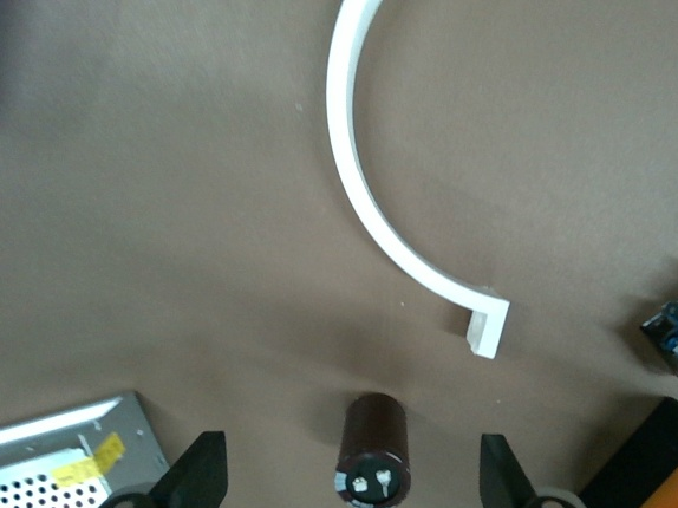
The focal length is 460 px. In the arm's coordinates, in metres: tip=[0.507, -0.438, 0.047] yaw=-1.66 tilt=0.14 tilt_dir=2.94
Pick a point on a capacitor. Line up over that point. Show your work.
Capacitor: pixel (376, 456)
Going straight down, the gripper lands at: (357, 425)
Offset right in the picture ≈ 0.008 m
Offset up in the picture ≈ -0.005 m
Picture right, in the arm's axes = (cos(yaw), sin(yaw)) = (cos(-1.66), sin(-1.66)) = (-0.089, -0.996)
Picture up, in the arm's axes = (-sin(yaw), cos(yaw)) = (0.996, -0.089)
Move = offset right · picture right + offset up · picture up = 0.008 · (-0.089, -0.996) + (-0.005) · (0.996, -0.089) = (-0.006, -0.008) m
Goal = tip + move = (0.507, -0.438) + (-0.006, -0.008) = (0.501, -0.446) m
Length of the move = √((-0.006)² + (-0.008)²) = 0.010 m
Lined up already (within 0.02 m)? 0.010 < 0.02, so yes
